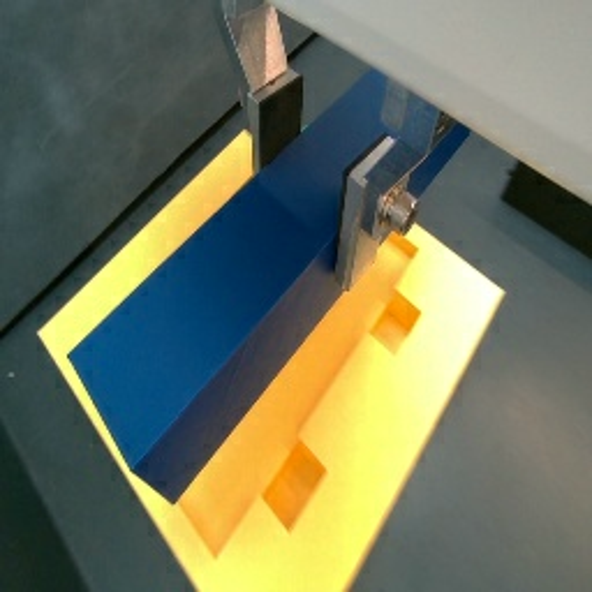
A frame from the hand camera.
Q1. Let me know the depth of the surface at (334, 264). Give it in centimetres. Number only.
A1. 13.3

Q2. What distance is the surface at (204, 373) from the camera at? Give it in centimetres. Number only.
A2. 10.2

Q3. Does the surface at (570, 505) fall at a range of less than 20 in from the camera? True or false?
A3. true

